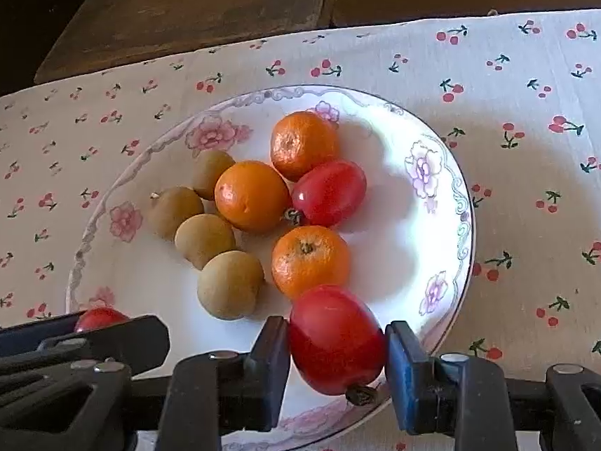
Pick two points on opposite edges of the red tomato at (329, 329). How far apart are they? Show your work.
Physical span ≈ 3.0 cm
Endpoints: (309, 290), (357, 385)
Apparent span = √((357 - 309)² + (385 - 290)²) = 106 px
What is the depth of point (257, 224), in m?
0.234
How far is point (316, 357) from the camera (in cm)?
13.4
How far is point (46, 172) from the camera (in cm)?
33.6
